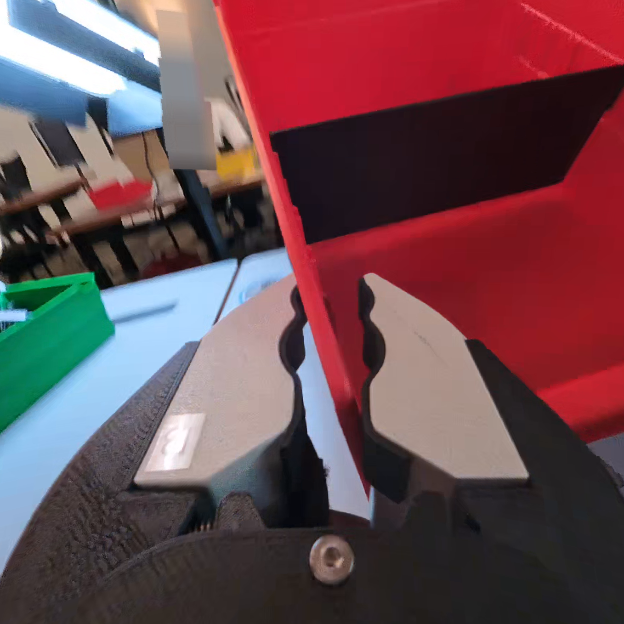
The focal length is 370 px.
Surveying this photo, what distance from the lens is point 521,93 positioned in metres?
0.18

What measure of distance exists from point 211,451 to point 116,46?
2.171ft

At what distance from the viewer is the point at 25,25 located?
43.5 cm

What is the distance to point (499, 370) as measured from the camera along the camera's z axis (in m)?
0.09

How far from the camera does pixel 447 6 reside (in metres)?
0.25

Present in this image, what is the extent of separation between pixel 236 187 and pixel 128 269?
103.8 cm

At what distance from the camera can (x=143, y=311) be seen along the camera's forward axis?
0.71 metres

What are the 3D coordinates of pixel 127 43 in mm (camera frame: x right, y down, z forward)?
(-268, -393, 555)

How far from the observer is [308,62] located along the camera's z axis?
0.864ft

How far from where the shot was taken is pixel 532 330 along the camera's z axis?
0.627ft

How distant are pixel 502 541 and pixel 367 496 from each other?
0.064 ft

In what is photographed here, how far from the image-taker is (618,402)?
0.12 metres

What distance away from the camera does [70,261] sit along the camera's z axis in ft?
9.20

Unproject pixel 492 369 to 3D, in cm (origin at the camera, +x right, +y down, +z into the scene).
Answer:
(4.5, 1.4, 8.9)

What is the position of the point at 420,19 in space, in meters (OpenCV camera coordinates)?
(0.078, -0.210, 0.257)

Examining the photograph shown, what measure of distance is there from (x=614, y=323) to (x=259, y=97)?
0.27 metres

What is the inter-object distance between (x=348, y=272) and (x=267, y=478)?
0.570 ft
